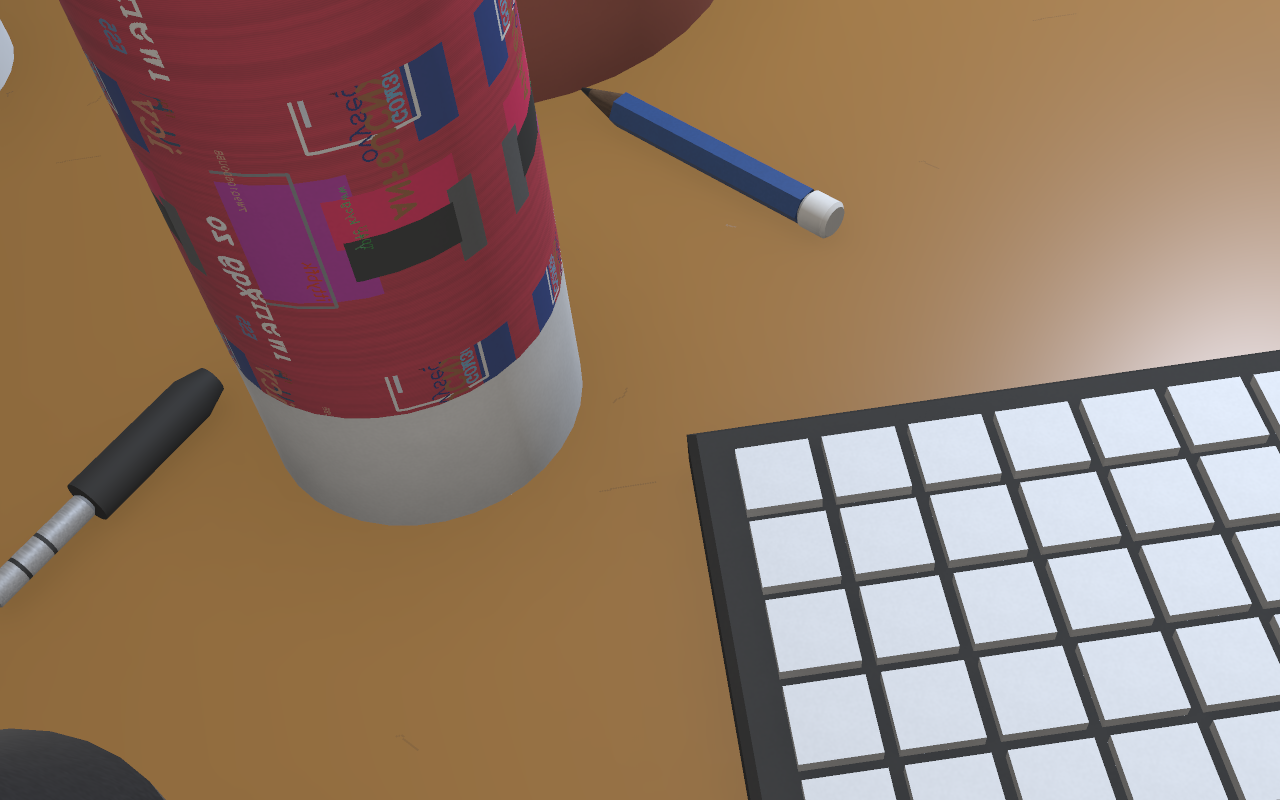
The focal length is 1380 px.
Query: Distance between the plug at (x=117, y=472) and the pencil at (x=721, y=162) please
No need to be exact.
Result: Approx. 17 cm.
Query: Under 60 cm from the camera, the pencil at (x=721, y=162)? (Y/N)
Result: Y.
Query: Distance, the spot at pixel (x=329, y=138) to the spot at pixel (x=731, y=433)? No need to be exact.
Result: Approx. 12 cm.
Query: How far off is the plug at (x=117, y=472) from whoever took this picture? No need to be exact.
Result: Approx. 32 cm.
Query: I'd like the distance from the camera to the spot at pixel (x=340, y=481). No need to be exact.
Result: Approx. 30 cm.
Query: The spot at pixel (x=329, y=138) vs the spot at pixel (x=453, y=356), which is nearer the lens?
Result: The spot at pixel (x=329, y=138).
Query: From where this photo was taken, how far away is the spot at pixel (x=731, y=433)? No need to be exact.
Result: Approx. 30 cm.
